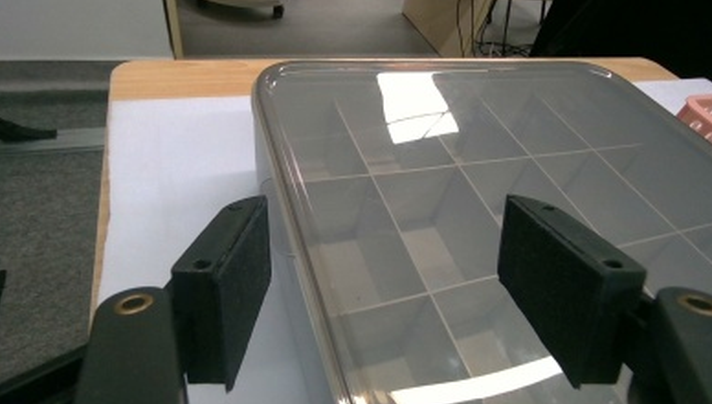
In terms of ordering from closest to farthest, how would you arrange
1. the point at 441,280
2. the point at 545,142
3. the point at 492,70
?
the point at 441,280
the point at 545,142
the point at 492,70

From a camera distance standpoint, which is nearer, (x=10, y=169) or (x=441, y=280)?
(x=441, y=280)

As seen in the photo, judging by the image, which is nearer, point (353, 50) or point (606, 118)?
point (606, 118)

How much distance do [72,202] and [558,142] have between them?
1.092 meters

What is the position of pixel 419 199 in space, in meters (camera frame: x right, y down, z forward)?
(0.036, -0.002, 0.231)

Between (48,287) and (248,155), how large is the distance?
795mm

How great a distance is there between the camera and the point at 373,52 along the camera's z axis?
1.711m

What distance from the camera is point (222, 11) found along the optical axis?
1.700 metres

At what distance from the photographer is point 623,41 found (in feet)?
4.103

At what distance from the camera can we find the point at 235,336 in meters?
0.074

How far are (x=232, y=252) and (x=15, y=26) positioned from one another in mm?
1425

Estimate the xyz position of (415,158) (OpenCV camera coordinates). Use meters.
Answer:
(0.037, -0.027, 0.251)

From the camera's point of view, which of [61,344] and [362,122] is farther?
[61,344]

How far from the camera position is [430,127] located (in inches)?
10.64

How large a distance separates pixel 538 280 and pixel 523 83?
28.6 cm

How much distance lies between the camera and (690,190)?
27.2 cm

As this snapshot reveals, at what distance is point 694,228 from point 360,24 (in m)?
1.838

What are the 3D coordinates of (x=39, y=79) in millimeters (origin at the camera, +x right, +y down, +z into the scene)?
(-976, -376, 1186)

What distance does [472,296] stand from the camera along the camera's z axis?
0.640 ft

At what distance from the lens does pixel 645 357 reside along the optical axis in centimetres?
6.5

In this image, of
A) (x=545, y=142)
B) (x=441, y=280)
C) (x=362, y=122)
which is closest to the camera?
(x=441, y=280)

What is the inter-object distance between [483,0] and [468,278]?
5.390 ft

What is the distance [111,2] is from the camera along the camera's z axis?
1107mm
